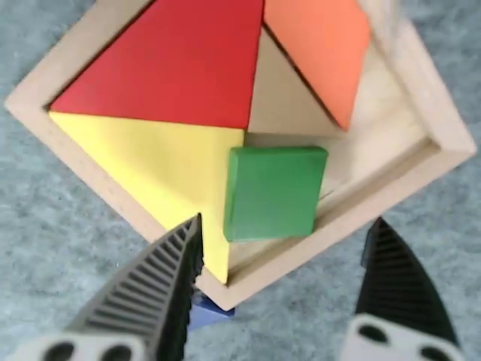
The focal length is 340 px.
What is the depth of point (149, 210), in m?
0.136
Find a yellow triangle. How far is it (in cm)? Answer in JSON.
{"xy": [151, 162], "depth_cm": 12.8}
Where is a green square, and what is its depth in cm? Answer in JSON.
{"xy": [274, 192], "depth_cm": 12.8}
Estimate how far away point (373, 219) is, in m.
0.148
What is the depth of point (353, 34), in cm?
11.2
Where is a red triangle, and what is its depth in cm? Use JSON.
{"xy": [181, 61], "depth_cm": 11.4}
